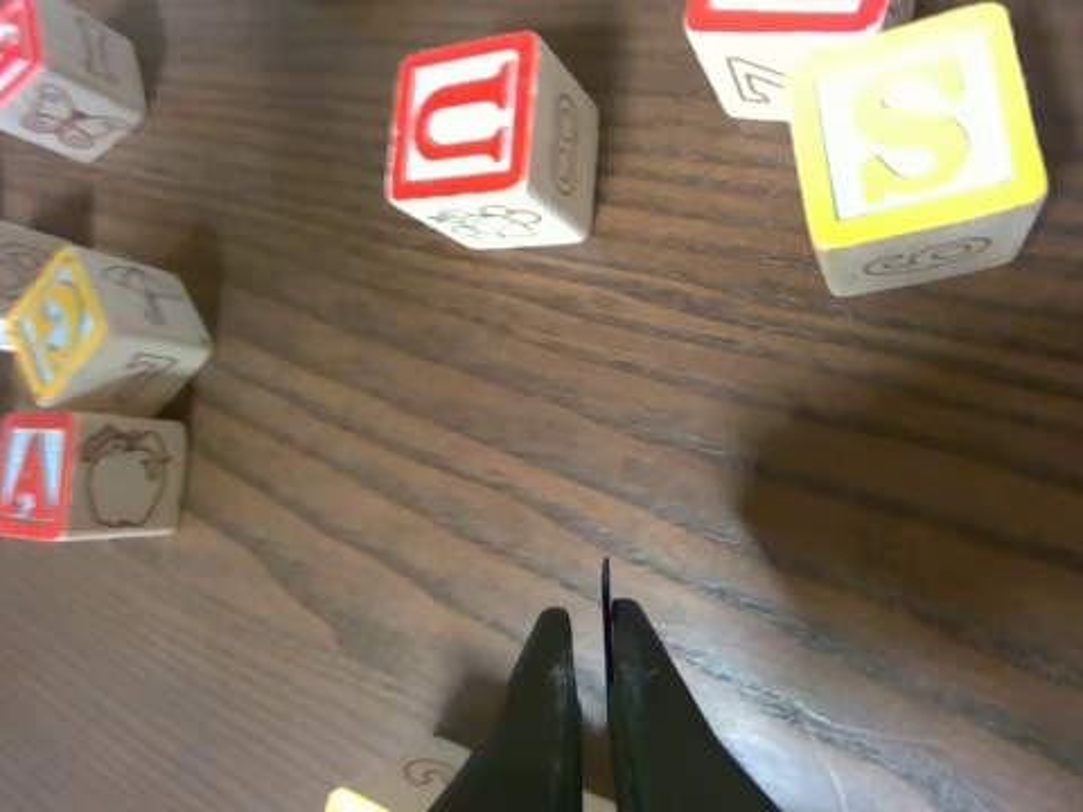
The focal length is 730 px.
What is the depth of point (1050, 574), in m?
0.114
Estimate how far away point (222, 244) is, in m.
0.199
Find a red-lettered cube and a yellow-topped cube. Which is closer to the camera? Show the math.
Red-lettered cube: pixel (495, 113), depth ≈ 13.0 cm
Yellow-topped cube: pixel (917, 138), depth ≈ 10.1 cm
Depths: 10.1 < 13.0
Closer: yellow-topped cube
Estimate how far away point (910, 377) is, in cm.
12.5
